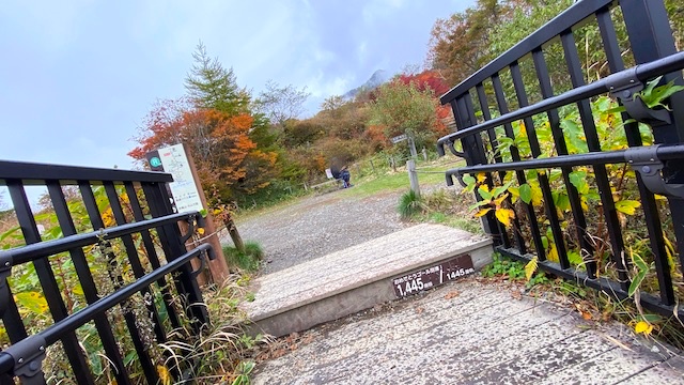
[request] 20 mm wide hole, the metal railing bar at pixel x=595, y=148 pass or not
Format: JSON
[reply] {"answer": false}
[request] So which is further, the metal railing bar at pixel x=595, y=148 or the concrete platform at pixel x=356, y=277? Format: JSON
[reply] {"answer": "concrete platform"}
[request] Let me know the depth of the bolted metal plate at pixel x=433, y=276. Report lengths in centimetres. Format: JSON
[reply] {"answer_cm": 260}
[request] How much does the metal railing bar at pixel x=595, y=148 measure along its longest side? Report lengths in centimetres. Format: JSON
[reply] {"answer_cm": 103}
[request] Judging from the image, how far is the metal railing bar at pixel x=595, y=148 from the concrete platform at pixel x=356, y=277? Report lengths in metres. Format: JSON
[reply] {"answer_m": 1.49}
